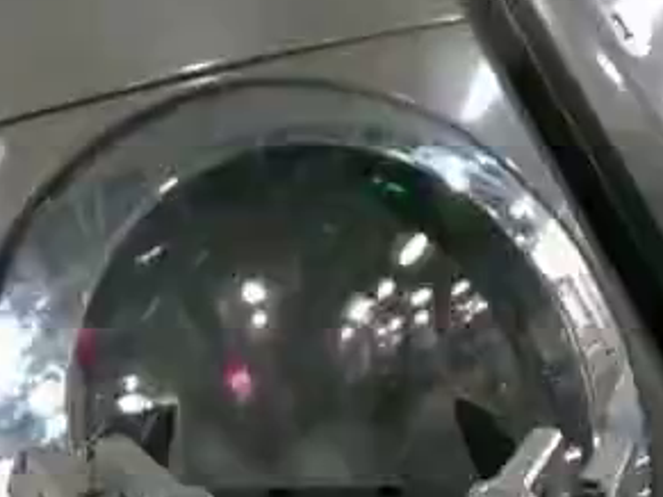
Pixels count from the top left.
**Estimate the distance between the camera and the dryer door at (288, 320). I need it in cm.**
~65.6 centimeters

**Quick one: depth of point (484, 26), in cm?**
~92.8 centimeters

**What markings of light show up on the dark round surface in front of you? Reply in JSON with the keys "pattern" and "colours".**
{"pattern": "scattered bright spots that look like reflections", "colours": ["white", "pink-red", "green"]}

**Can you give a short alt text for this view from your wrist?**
Close-up of a dark, glossy round door

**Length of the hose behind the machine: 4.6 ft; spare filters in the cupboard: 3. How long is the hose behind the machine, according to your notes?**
The hose behind the machine is 4.6 ft long.

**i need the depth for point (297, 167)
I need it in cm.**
~65.7 centimeters

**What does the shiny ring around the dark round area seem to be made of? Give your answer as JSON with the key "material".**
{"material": "chrome-like metal or shiny plastic"}

